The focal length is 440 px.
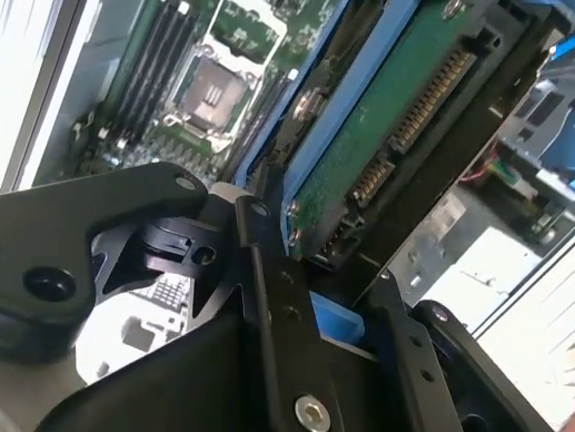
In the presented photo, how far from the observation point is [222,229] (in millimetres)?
103

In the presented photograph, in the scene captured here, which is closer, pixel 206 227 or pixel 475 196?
pixel 206 227

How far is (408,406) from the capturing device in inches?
2.92

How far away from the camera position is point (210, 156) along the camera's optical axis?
0.48m

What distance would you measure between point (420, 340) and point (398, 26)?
0.08 metres

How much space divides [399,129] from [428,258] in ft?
1.08

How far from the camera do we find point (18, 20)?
1.438 feet

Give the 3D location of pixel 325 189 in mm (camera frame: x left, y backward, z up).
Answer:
(-10, -116, 7)

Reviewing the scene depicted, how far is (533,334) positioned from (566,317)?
0.107 ft

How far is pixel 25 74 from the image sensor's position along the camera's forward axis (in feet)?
1.51

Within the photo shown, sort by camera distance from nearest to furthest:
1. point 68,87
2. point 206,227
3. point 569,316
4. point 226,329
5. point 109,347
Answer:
1. point 226,329
2. point 206,227
3. point 68,87
4. point 569,316
5. point 109,347

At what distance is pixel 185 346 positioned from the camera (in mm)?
72

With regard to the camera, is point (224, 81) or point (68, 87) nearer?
point (68, 87)

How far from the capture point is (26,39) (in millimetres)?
446

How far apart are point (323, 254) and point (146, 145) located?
40.7cm

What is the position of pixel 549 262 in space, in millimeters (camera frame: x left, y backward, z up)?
(-223, -368, -39)

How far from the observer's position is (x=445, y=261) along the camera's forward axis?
1.254 ft
